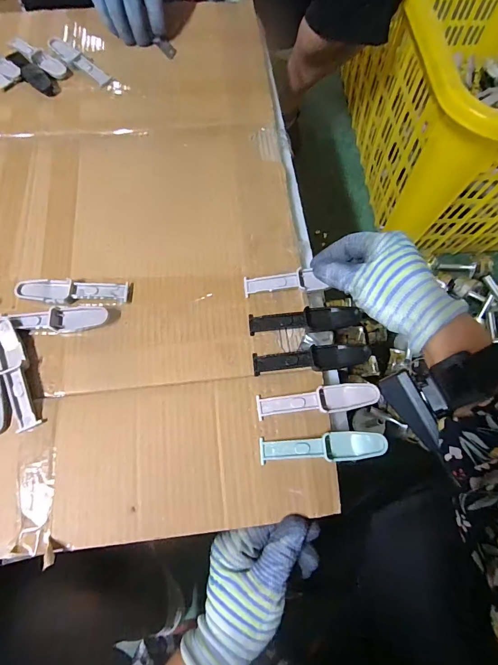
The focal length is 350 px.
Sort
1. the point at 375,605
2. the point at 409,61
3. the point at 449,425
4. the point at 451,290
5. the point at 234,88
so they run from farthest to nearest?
the point at 451,290 > the point at 409,61 > the point at 234,88 > the point at 375,605 > the point at 449,425

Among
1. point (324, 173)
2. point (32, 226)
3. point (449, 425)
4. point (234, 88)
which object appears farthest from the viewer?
point (324, 173)

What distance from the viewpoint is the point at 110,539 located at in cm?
27.6

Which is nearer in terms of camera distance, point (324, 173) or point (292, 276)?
point (292, 276)

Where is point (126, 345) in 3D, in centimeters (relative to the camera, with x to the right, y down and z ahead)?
(-11.5, 1.2, 32.9)

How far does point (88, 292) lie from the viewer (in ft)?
1.115

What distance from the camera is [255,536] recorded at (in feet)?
0.916

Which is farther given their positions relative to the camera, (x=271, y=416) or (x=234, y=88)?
(x=234, y=88)

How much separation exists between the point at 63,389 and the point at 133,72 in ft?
1.366

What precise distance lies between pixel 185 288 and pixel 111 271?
0.260 ft

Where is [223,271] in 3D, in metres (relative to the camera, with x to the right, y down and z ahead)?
(-0.025, -0.061, 0.357)

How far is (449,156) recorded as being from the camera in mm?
571

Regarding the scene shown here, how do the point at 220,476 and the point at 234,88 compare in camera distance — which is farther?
the point at 234,88

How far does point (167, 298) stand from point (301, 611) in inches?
13.59

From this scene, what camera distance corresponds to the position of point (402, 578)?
32.8 cm

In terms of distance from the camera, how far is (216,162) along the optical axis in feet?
1.343

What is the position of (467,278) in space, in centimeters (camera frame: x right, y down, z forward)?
(47.4, -11.7, 76.6)

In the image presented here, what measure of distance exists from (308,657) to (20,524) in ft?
0.970

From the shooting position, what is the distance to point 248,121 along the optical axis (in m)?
0.433

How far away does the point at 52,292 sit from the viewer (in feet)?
1.111

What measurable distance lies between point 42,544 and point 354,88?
113.3 centimetres

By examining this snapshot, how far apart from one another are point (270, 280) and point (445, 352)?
164 millimetres

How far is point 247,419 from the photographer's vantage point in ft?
0.997
